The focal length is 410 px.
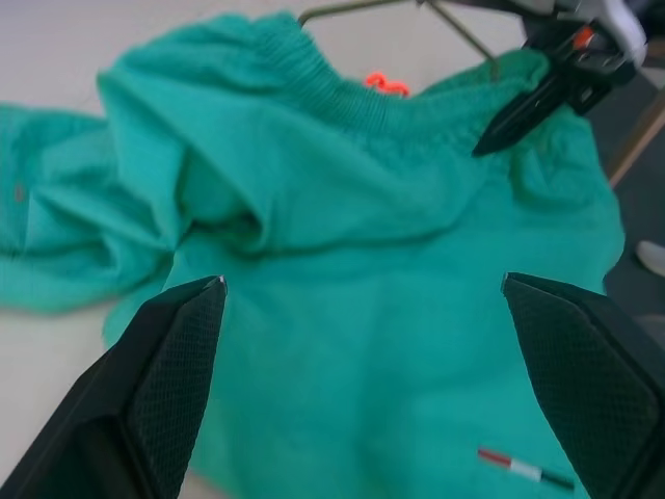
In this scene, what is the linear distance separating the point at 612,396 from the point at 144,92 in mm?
183

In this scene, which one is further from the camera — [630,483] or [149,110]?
[149,110]

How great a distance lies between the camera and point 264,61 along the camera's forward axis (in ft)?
0.620

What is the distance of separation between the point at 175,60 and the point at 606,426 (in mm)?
194

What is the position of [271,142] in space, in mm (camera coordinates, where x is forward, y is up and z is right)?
(190, 50, -29)

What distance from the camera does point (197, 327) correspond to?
8.4cm

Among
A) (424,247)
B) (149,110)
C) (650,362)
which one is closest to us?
(650,362)

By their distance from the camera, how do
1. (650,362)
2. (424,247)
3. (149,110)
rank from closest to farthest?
(650,362), (149,110), (424,247)

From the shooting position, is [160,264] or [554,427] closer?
[554,427]

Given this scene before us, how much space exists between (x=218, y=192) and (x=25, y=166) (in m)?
0.125

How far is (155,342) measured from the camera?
0.068m

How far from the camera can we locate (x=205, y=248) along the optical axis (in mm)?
206

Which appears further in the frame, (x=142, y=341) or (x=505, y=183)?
(x=505, y=183)

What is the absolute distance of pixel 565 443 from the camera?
7.9 centimetres

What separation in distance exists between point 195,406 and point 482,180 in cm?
23.6

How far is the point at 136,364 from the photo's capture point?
63 mm

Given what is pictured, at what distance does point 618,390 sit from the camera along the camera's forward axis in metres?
0.064

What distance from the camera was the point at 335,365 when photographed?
197mm

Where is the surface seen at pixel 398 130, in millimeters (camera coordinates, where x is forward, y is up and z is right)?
(235, 69, 37)

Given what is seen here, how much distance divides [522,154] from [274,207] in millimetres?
175

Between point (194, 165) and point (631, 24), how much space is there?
0.241 m

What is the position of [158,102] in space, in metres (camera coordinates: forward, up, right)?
(0.169, 0.062, -0.073)

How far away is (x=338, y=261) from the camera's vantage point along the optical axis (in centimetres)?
22.2
